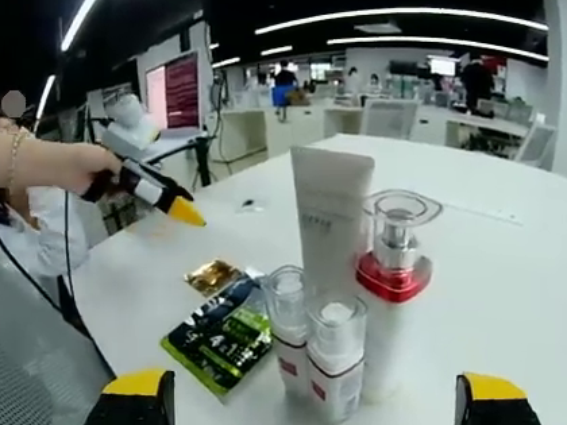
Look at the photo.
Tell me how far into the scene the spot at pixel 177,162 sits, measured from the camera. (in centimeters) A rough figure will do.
190

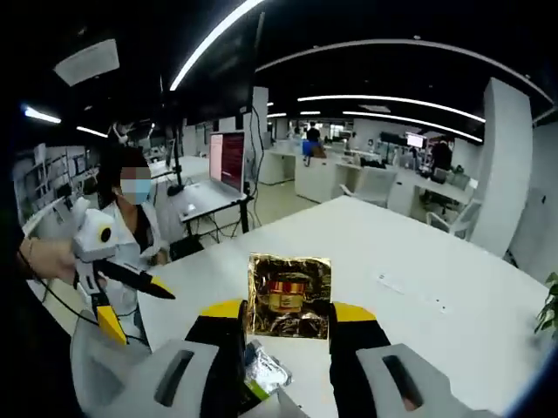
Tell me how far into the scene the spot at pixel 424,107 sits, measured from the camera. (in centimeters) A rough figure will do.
348

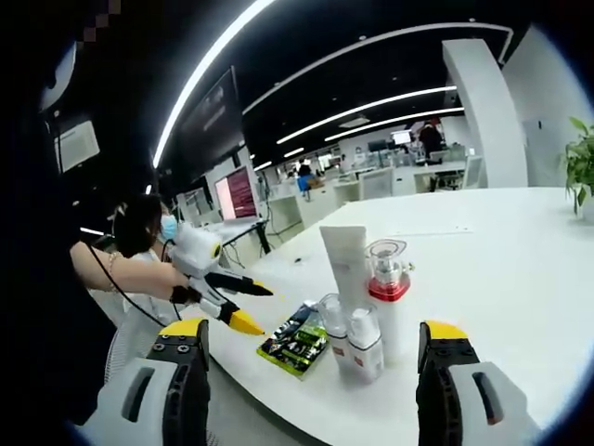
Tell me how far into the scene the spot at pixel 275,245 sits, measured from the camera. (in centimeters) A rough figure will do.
343

